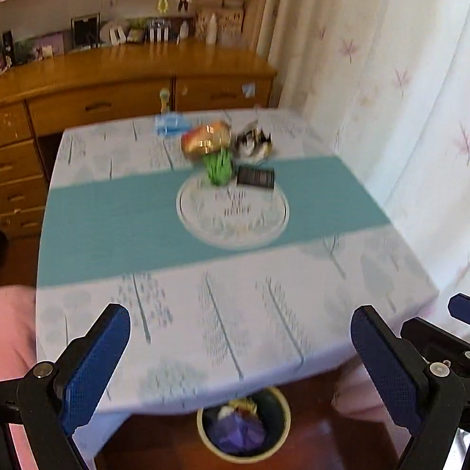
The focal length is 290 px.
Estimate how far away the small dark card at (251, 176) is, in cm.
64.1
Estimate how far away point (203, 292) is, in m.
0.442
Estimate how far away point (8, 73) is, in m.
0.881
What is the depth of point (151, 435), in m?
0.796
